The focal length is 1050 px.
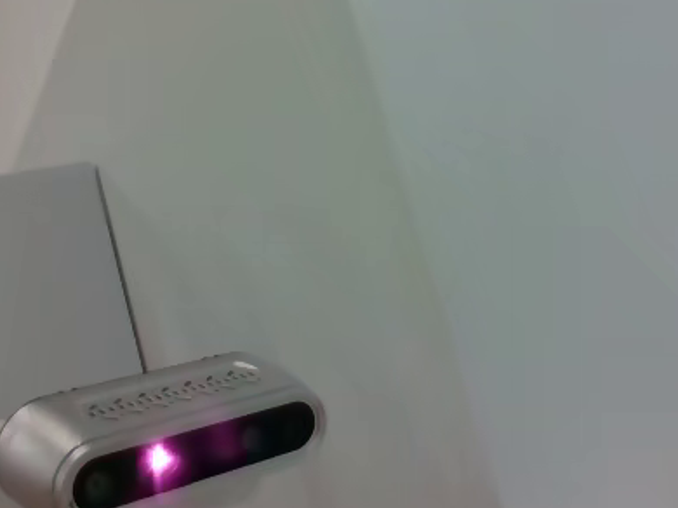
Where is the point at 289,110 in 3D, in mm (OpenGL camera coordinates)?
(-62, 179, -1307)

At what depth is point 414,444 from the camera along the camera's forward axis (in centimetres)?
119.4

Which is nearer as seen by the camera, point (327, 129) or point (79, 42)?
point (327, 129)

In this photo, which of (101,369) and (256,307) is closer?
(256,307)

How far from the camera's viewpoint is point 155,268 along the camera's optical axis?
6.183 ft

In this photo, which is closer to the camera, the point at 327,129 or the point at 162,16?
the point at 327,129

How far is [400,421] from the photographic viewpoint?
1213mm

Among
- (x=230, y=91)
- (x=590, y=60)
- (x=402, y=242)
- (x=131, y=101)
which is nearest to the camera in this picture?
(x=590, y=60)

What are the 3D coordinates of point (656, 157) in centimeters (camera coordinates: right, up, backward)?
(18.7, 5.7, -61.0)

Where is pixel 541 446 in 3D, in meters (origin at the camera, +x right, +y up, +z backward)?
(0.150, -0.142, -0.779)

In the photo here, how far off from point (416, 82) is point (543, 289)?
0.202 m

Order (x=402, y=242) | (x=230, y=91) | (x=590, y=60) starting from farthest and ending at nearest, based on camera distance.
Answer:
(x=230, y=91) → (x=402, y=242) → (x=590, y=60)

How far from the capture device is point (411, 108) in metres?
0.844

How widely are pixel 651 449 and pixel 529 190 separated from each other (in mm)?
190

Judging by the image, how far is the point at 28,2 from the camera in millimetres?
2291

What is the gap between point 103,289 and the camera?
6.872ft

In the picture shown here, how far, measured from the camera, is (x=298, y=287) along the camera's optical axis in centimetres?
138.6

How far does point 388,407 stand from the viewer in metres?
1.232

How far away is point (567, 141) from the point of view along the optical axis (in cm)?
68.0

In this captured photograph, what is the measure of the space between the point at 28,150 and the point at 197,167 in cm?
102.9

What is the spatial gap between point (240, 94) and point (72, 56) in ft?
2.568

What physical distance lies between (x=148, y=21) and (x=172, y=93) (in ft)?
0.437

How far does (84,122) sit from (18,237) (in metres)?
0.254
